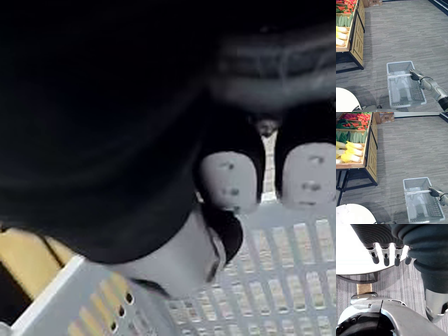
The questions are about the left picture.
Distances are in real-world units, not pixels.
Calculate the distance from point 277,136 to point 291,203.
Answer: 0.6 inches
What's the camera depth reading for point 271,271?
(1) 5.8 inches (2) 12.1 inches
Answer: 2
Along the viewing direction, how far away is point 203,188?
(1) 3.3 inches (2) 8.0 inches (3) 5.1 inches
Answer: 1
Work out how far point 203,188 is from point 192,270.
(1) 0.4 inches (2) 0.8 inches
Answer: 2
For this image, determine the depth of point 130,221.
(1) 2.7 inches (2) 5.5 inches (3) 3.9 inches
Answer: 1
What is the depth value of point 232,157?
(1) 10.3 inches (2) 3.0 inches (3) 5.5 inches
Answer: 2
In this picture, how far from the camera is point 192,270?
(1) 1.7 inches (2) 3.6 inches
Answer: 2
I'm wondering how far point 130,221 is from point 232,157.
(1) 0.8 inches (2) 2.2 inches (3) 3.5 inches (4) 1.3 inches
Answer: 1
